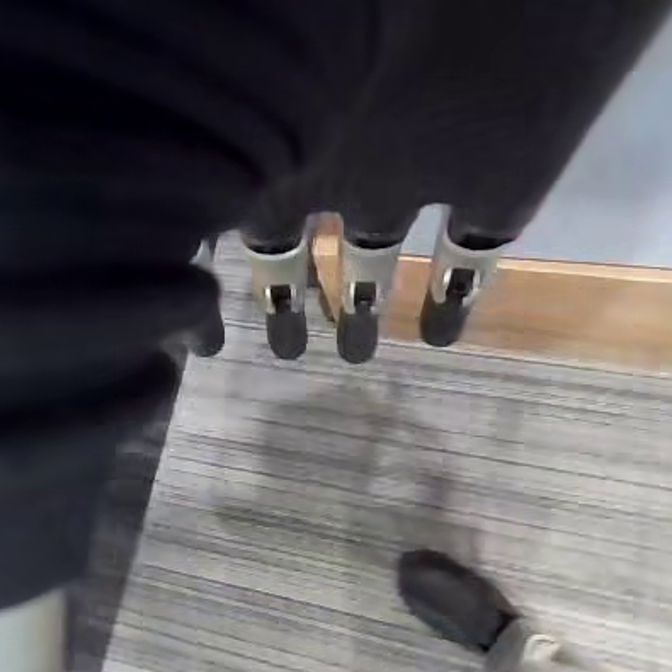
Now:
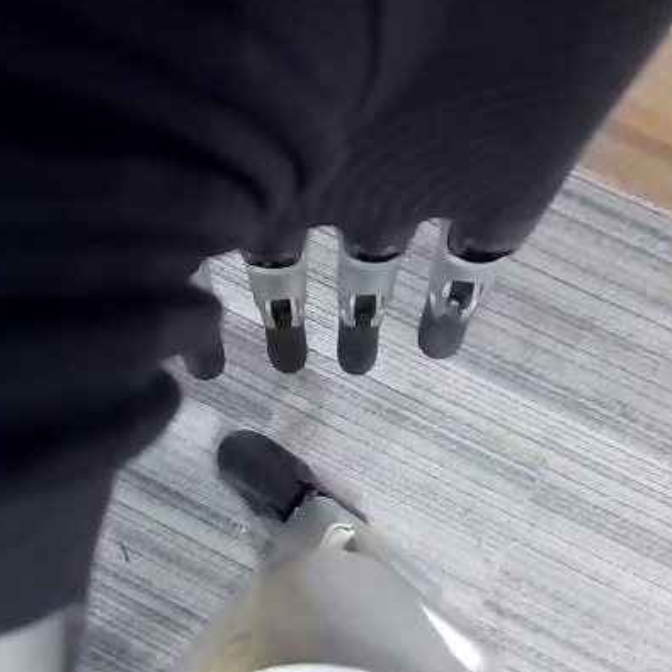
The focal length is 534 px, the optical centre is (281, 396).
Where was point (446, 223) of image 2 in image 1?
on the gripper
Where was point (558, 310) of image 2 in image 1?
[518, 492]
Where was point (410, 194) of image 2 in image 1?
on the gripper
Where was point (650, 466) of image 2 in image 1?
[671, 639]
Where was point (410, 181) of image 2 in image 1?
on the gripper
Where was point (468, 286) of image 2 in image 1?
on the gripper
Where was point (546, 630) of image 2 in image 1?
out of view
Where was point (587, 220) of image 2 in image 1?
[518, 395]
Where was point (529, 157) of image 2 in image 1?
on the gripper
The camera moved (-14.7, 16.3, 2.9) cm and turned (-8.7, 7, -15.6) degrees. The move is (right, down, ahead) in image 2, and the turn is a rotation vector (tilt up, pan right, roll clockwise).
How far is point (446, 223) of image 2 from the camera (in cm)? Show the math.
In image 1: it moves with the camera, so can't triangulate
Depth ≈ 12.2 cm
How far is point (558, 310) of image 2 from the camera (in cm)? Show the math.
In image 1: (518, 492)
Lens distortion: small
With the camera's turn undone = (518, 492) rotated by (8.7, -7, 15.6) degrees = (419, 456)
Disparity in y = 456 - 310 = 146 px
Pixels from centre = 456 - 396 = 60 px
Depth = (focal length × move down - pixels from centre × move ahead) / disparity = (534 × 16.3 - 60 × 2.9) / 146 = (8704.2 - 174) / 146 = 8530.2 / 146 = 58.4 cm
